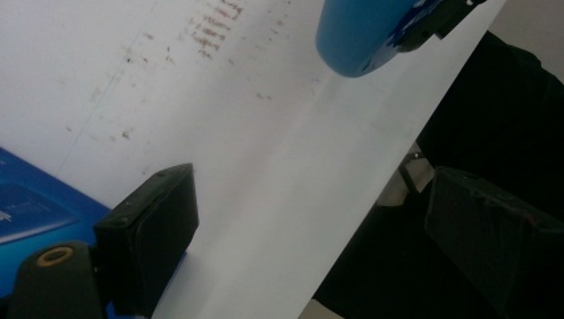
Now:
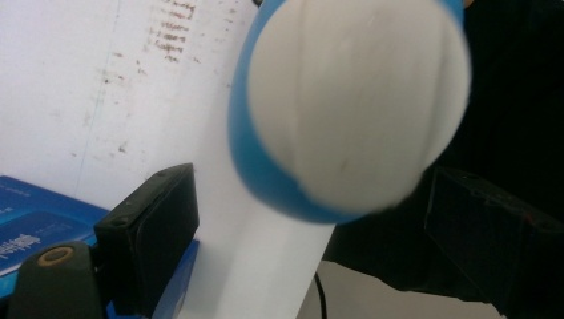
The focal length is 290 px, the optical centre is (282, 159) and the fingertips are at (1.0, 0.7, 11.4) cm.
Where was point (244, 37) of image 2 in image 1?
[284, 53]
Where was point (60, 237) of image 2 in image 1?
[35, 218]
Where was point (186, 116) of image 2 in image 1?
[206, 115]
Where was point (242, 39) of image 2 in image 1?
[282, 54]
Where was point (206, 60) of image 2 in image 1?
[241, 64]
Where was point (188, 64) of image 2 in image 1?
[221, 63]
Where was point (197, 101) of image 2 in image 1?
[221, 103]
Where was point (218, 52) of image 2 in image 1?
[256, 59]
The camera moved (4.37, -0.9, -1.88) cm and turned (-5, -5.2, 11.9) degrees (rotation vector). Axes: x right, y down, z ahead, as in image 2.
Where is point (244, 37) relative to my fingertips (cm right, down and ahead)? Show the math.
Match in image 1: (284, 53)
Lens distortion: small
With the camera's turn undone = (284, 53) rotated by (5, 5.2, -11.9) degrees = (285, 22)
Parallax in x = 285 - 244 = 41 px
Pixels from centre = 285 - 282 = 3 px
Depth = (focal length * move right - pixels from centre * move ahead) / parallax = (290 * 4.37 - 3 * (-1.88)) / 41 = (1267.3 - (-5.64)) / 41 = 1272.94 / 41 = 31.0 cm
Right of the camera = (x - centre x) * depth / focal length = (244 - 282) * 31.0 / 290 = -4.1 cm
Down from the camera = (y - centre y) * depth / focal length = (37 - 159) * 31.0 / 290 = -13.0 cm
From the fingertips = (right, down, depth) - fingertips = (-4.1, -13.0, 31.0) - (1.0, 0.7, 11.4) = (-5.1, -13.7, 19.6) cm
Between the fingers? no
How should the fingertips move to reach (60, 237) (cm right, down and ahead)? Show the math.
Match in image 1: (35, 218)
Lens distortion: small
With the camera's turn undone = (35, 218) rotated by (5, 5.2, -11.9) degrees = (94, 232)
Parallax in x = 94 - 60 = 34 px
Pixels from centre = 94 - 282 = -188 px
Depth = (focal length * move right - pixels from centre * move ahead) / parallax = (290 * 4.37 - (-188) * (-1.88)) / 34 = (1267.3 - 353.44) / 34 = 913.86 / 34 = 26.9 cm
Right of the camera ≈ -20.8 cm
Down from the camera ≈ 7.3 cm
From the fingertips = (right, down, depth) - fingertips = (-20.8, 7.3, 26.9) - (1.0, 0.7, 11.4) = (-21.8, 6.6, 15.5) cm
Between the fingers? no
